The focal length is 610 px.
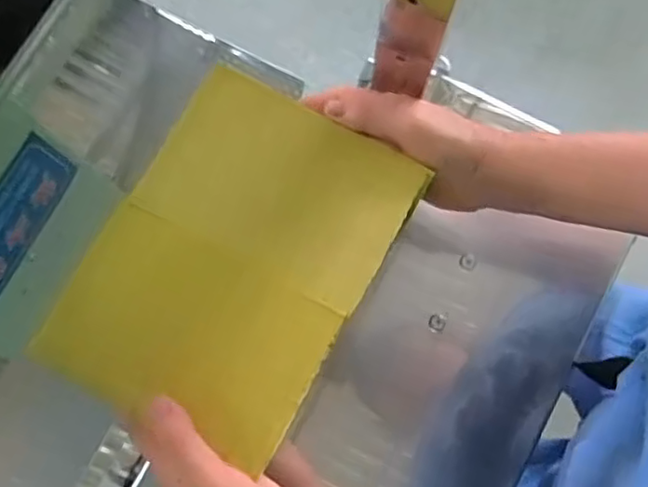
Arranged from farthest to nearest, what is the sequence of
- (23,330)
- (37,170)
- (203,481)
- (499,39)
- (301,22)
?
(499,39), (301,22), (23,330), (37,170), (203,481)

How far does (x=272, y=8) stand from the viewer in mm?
1352

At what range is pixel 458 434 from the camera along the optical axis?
0.616 meters

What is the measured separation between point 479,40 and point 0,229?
4.182 feet

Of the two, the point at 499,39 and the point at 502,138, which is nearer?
the point at 502,138

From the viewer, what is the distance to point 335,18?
1.374 m

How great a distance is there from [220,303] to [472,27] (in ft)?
4.432

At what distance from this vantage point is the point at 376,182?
0.389 m

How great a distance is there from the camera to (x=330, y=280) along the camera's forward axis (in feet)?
1.253

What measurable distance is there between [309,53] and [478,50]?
19.15 inches

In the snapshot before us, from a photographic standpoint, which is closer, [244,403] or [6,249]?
[244,403]

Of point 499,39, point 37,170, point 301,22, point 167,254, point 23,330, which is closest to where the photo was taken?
point 167,254

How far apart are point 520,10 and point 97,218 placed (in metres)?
1.205

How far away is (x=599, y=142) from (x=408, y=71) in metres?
0.133

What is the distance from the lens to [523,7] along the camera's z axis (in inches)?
59.27

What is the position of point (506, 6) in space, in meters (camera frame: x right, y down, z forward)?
(0.448, -0.585, 1.499)

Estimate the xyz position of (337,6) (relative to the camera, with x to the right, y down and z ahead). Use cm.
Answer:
(3.1, -53.8, 137.9)

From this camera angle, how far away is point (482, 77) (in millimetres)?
1615

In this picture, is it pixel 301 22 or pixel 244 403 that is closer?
pixel 244 403

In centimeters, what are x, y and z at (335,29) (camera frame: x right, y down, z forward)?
(2.6, -48.3, 137.2)

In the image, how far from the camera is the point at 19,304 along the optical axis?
0.718m

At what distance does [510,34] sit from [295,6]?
1.869 feet

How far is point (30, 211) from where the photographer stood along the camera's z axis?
0.649 meters
